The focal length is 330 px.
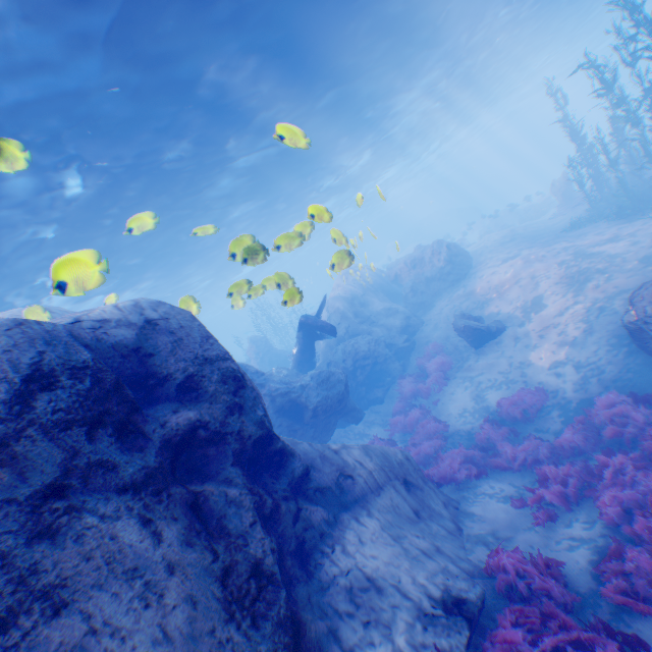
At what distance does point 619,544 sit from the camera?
5.21 meters

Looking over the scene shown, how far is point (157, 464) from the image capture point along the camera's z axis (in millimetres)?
4109

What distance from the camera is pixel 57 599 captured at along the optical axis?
2.92 meters

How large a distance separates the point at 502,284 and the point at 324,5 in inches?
529

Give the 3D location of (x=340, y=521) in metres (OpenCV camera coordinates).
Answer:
(0.29, 3.83, 6.41)

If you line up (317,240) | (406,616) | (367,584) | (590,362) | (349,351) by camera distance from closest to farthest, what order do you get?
(406,616) < (367,584) < (590,362) < (349,351) < (317,240)

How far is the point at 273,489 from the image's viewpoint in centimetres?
585

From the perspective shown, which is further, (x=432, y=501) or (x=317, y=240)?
(x=317, y=240)

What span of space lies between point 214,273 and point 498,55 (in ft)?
103

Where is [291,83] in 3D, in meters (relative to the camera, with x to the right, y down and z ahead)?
(-1.42, -10.13, 13.59)

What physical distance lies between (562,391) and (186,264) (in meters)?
27.0

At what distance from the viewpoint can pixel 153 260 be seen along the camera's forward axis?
74.3 ft

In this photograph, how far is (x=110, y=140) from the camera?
35.9 feet

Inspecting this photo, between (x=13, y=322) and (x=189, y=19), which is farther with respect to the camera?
(x=189, y=19)

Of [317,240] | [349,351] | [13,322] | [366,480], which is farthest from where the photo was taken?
[317,240]

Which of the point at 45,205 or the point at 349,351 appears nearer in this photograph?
the point at 45,205

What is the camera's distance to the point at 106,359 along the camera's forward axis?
452 centimetres

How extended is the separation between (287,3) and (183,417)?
1241cm

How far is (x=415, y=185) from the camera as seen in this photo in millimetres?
63844

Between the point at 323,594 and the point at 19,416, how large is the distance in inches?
188

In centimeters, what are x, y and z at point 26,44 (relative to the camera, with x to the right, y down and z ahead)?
(-659, -621, 719)

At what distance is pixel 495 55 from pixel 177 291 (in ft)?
112

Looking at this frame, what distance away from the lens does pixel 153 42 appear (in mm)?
8734
